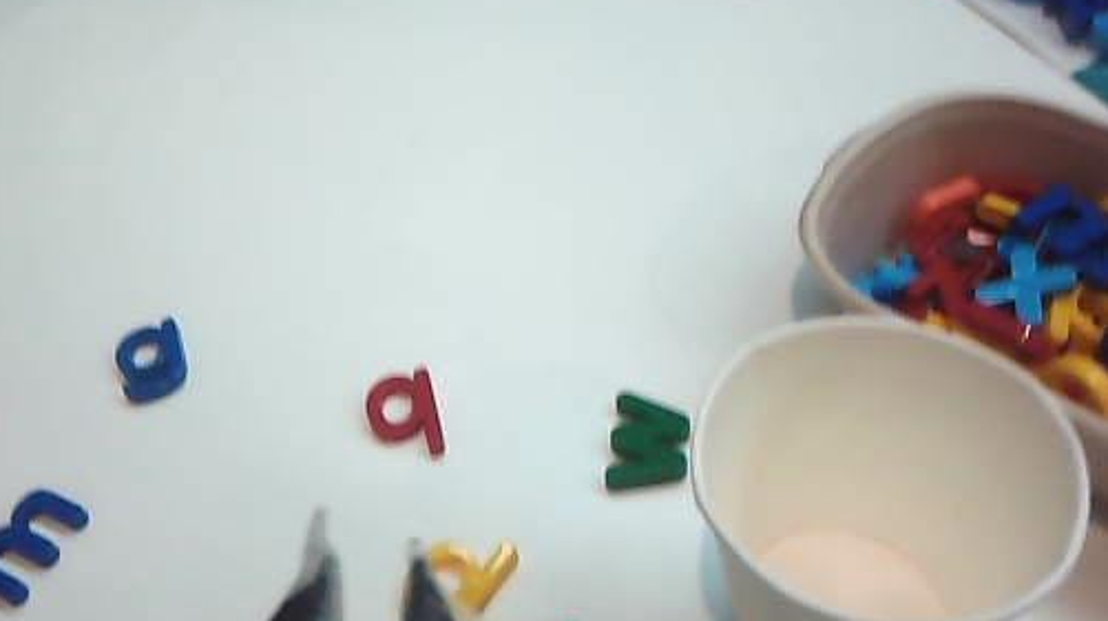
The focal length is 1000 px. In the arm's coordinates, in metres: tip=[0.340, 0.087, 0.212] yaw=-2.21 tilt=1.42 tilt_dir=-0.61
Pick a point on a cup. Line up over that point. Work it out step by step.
Cup: pixel (892, 516)
Going straight down, the gripper lands: below the picture
Gap right in the picture ~ 0.095 m
Gap up in the picture ~ 0.097 m
Picture right, in the arm's axes = (cos(yaw), sin(yaw)) = (cos(-2.21), sin(-2.21)) = (-0.597, -0.803)
Picture up, in the arm's axes = (-sin(yaw), cos(yaw)) = (0.803, -0.597)
Move = gap right * picture right + gap up * picture up = 0.095 * (-0.597, -0.803) + 0.097 * (0.803, -0.597) = (0.021, -0.134) m
Goal = tip + move = (0.340, 0.087) + (0.021, -0.134) = (0.361, -0.047) m
Length of the move = sqrt(0.021**2 + (-0.134)**2) = 0.136 m
Already lined up (within 0.02 m)? 0.136 >= 0.02, so no
